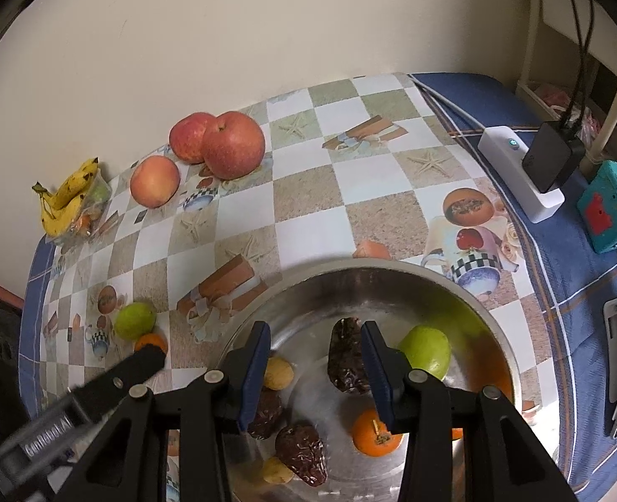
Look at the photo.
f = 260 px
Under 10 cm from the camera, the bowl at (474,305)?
no

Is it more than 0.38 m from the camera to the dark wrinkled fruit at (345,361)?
no

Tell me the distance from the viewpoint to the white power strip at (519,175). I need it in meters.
~0.186 m

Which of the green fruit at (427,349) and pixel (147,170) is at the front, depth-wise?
the green fruit at (427,349)

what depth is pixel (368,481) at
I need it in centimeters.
~13.5 cm

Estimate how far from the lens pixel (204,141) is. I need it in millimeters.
~261 mm

